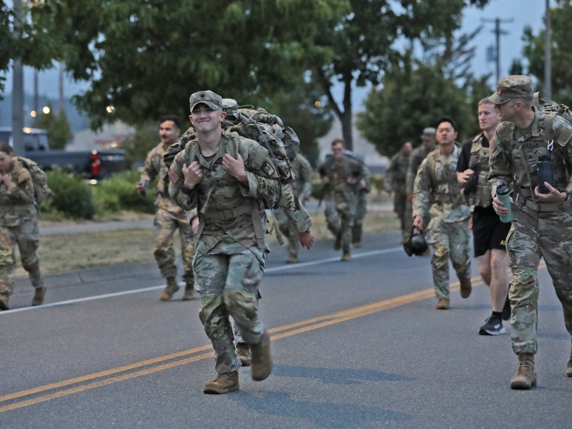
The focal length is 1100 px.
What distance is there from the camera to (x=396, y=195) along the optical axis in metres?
19.0

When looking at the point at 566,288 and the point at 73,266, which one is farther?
the point at 73,266

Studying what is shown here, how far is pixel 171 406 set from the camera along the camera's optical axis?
634 centimetres

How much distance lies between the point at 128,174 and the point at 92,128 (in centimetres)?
872

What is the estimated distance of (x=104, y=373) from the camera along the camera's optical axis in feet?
24.5

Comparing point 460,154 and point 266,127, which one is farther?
point 460,154

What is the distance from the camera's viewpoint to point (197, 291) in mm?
6781

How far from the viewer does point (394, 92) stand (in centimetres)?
4097

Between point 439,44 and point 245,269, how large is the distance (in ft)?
123

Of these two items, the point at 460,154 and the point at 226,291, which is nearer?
the point at 226,291

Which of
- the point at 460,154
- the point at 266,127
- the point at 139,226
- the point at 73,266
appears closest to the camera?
the point at 266,127

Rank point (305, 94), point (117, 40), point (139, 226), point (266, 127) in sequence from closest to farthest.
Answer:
point (266, 127) < point (117, 40) < point (139, 226) < point (305, 94)

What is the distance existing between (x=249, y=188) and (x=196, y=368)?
163 centimetres

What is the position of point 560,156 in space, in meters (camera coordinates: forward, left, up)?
(6.87, -1.72, 0.36)

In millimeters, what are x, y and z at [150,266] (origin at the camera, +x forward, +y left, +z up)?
(14998, 1843, -711)

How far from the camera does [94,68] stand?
18247 millimetres

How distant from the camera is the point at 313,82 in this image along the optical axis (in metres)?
62.2

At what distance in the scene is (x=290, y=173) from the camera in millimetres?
6977

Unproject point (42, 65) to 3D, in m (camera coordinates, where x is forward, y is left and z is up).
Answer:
(14.47, 3.20, 1.96)

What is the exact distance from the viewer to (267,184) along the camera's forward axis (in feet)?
21.9

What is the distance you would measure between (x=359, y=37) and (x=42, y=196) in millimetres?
14051

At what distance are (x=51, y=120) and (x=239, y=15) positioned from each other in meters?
43.8

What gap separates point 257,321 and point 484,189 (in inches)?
127
